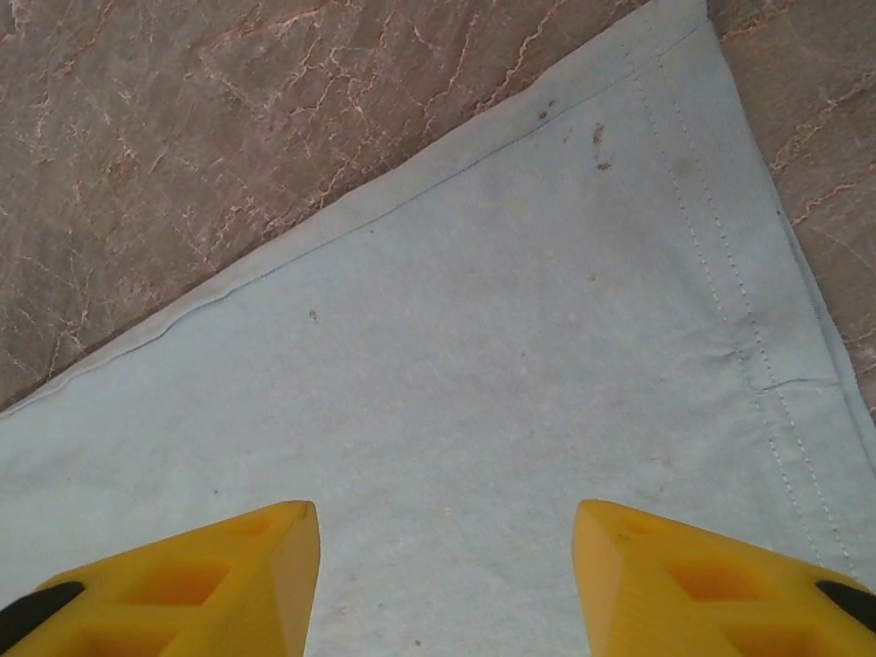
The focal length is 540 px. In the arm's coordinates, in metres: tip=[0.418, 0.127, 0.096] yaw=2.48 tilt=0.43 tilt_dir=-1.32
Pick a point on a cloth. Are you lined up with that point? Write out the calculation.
Cloth: at (564, 311)
Going straight down, the gripper lands at: (531, 394)
Gap right in the image ≈ 0.009 m
Gap up in the image ≈ 0.026 m
Image right, in the arm's axes = (cos(yaw), sin(yaw)) = (cos(2.48), sin(2.48)) = (-0.789, 0.614)
Image up, in the arm's axes = (-sin(yaw), cos(yaw)) = (-0.614, -0.789)
Move = gap right · image right + gap up · image up = 0.009 · (-0.789, 0.614) + 0.026 · (-0.614, -0.789) = (-0.023, -0.015) m
Target = tip + move = (0.418, 0.127) + (-0.023, -0.015) = (0.395, 0.112) m
Length of the move = √((-0.023)² + (-0.015)²) = 0.027 m
Lined up (within 0.02 m)? 0.027 ≥ 0.02, so no
